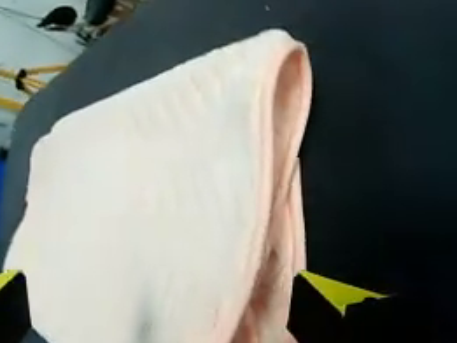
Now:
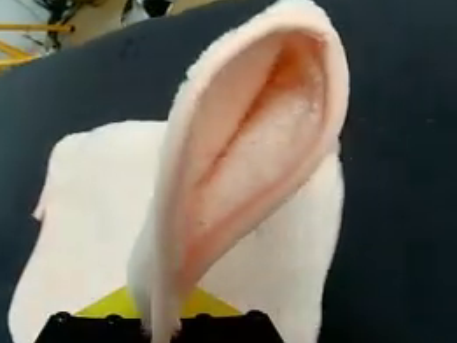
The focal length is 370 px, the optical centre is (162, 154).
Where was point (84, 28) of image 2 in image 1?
hidden
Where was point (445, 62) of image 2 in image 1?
[239, 17]
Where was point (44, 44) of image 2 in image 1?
hidden
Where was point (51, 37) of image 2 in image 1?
hidden
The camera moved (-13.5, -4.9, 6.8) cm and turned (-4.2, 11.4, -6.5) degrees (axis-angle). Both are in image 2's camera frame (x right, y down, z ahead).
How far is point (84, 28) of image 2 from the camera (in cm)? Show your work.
In image 1: hidden, so can't triangulate
Estimated depth ≈ 199.6 cm
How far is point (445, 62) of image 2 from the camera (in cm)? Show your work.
In image 1: (239, 17)
Lens distortion: too large to triangulate
Estimated depth ≈ 15.0 cm
